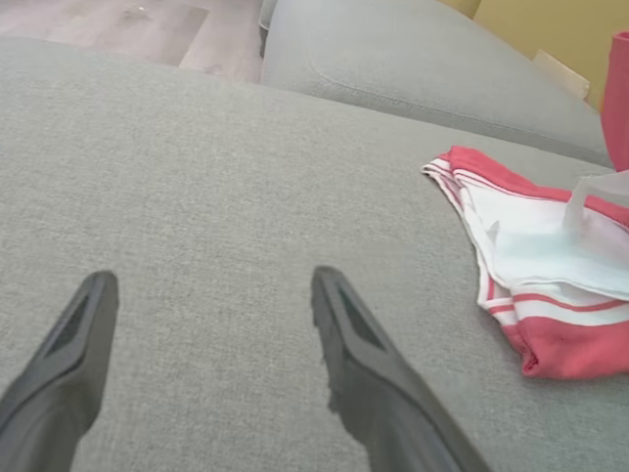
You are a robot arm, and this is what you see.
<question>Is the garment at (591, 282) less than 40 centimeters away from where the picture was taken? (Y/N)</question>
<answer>Y</answer>
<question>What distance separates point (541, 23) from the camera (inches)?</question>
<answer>Point (541, 23) sits about 51.9 inches away.</answer>
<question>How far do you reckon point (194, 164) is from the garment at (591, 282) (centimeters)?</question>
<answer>Estimated: 23.3 centimeters.</answer>
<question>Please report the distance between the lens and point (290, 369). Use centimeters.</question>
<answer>Depth: 22.1 centimeters.</answer>
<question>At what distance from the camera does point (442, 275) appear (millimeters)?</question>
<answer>Its depth is about 301 millimeters.</answer>
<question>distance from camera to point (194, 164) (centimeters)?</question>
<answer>31.7 centimeters, roughly.</answer>
